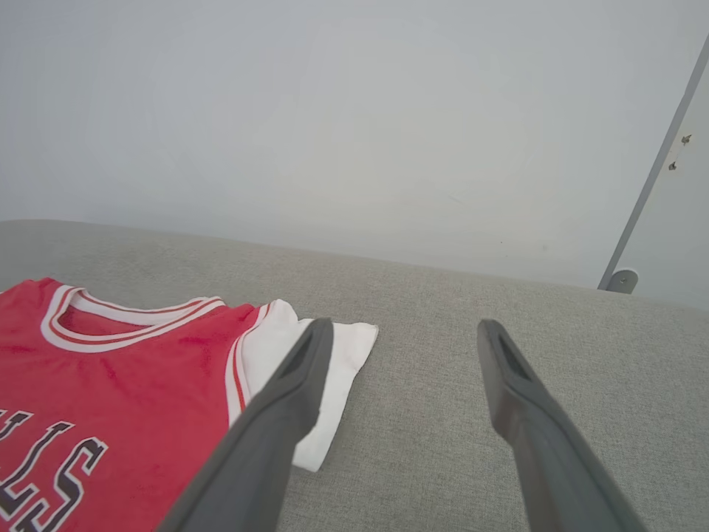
lens-to-point at (333, 239) distance ... 626 mm.
depth of the garment @ (62, 384) ... 292 mm.
